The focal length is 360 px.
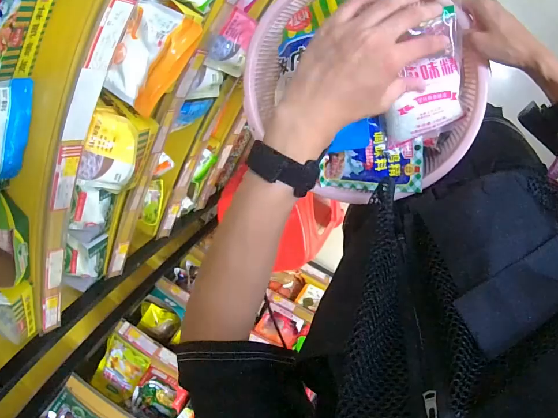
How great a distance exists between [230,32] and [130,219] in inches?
16.69

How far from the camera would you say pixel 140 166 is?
579 mm

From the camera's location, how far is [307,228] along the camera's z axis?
1.03m

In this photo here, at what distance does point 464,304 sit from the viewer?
248 mm

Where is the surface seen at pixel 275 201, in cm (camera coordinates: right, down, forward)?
(-0.3, -0.7, 30.2)

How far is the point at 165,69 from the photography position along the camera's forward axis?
1.475 ft

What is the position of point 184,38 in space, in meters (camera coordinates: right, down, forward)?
(-0.138, -0.227, 0.435)

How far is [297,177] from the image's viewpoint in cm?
30.4

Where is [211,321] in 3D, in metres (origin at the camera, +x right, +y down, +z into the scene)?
(-0.064, 0.102, 0.311)

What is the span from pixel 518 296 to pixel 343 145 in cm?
28.6

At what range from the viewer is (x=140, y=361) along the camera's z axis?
798mm

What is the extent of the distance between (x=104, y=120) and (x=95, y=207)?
0.19m

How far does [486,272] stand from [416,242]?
8.0 centimetres

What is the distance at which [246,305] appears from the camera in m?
0.32

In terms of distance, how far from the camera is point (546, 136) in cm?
32.0

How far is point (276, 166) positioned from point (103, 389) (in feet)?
2.82

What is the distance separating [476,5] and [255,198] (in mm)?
312

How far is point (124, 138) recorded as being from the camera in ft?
1.70
